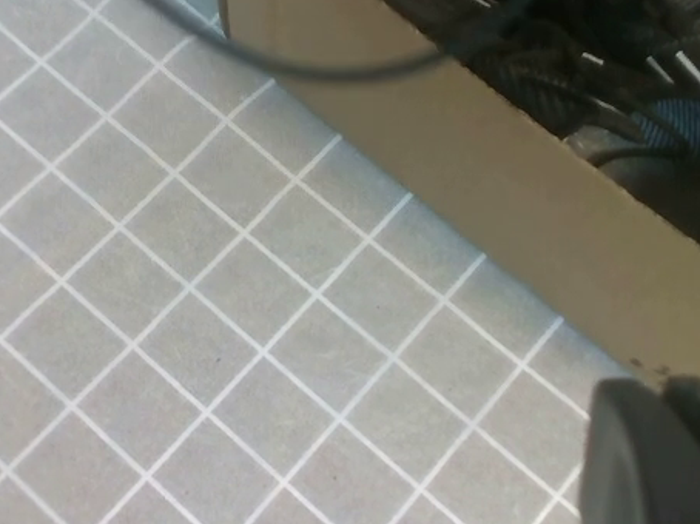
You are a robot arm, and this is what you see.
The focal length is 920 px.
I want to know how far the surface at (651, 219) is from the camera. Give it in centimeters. 34.5 centimetres
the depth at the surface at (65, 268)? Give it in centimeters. 44.6 centimetres
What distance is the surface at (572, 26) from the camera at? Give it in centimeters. 46.5 centimetres
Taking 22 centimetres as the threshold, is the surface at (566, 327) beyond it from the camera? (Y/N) Y
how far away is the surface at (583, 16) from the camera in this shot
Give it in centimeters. 45.9 centimetres
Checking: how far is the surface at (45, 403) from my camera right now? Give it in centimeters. 42.2 centimetres
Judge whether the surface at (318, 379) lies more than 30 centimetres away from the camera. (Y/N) Y
